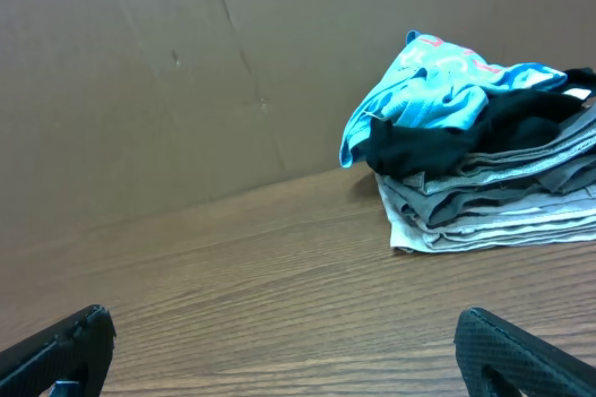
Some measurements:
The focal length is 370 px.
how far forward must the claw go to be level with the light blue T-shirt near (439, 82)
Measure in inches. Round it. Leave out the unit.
12
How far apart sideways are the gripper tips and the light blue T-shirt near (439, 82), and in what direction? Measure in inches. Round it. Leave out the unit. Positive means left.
-6
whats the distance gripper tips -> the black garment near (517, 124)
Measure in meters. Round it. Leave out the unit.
0.34
